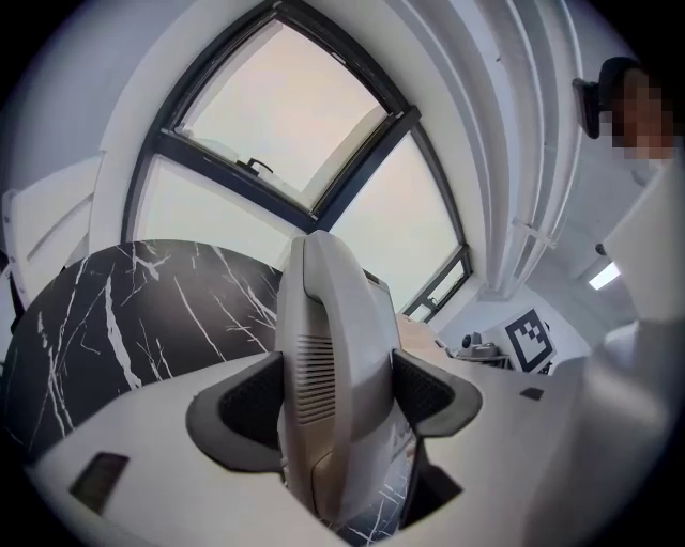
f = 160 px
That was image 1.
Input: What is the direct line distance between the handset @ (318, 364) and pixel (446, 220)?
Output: 1740 millimeters
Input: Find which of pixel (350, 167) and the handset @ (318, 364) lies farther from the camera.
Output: pixel (350, 167)
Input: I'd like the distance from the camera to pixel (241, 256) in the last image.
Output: 487 millimeters
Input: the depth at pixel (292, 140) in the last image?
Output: 613 millimeters
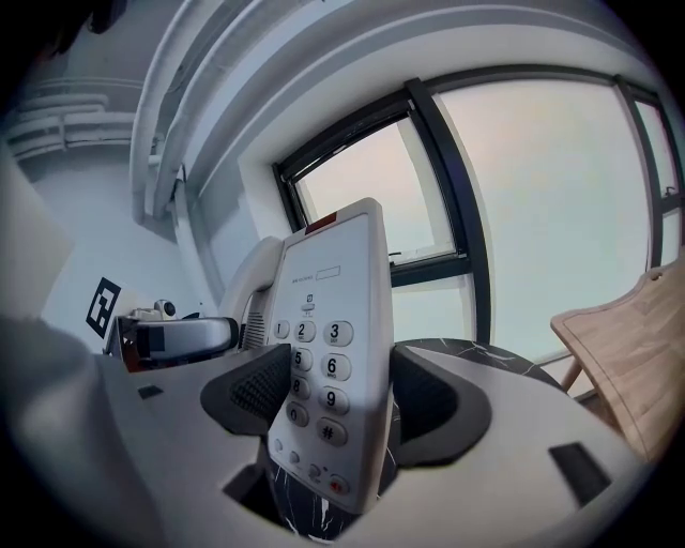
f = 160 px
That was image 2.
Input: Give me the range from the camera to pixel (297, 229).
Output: 974 millimeters
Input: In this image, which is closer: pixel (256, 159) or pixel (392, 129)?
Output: pixel (392, 129)
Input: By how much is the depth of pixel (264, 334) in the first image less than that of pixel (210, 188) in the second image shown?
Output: 577 millimeters
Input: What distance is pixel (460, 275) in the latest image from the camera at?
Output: 701 millimeters
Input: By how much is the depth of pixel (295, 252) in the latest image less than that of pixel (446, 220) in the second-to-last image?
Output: 1233 millimeters
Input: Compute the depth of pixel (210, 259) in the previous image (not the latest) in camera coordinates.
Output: 379 millimeters
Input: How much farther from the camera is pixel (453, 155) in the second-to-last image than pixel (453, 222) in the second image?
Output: 117 millimeters
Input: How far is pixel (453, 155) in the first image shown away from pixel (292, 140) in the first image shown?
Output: 935 millimeters
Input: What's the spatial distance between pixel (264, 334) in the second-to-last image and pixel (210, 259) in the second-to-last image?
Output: 265 millimeters
